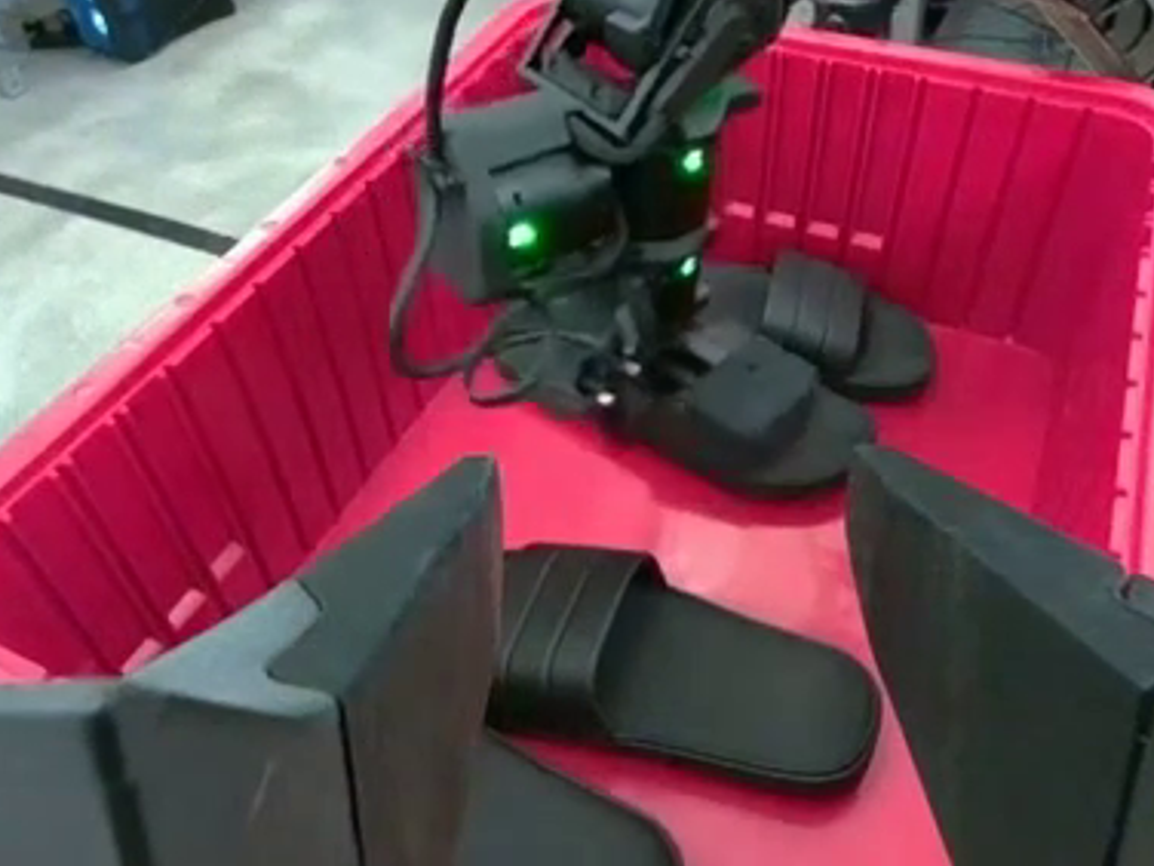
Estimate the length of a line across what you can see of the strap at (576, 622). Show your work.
True size: about 9.6 cm
Edges: (564, 736), (585, 547)
Apparent size = sqrt((585 - 564)^2 + (736 - 547)^2) = 190 px
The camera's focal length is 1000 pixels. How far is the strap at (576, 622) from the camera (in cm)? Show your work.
Depth = focal length * true size / apparent size = 1000 * 9.6 / 190 = 50.5 cm
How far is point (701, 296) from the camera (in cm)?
49.7
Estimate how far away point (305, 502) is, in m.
0.555
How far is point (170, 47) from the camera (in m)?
3.400
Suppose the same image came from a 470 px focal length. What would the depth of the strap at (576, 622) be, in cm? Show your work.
Depth = focal length * true size / apparent size = 470 * 9.6 / 190 = 23.7 cm
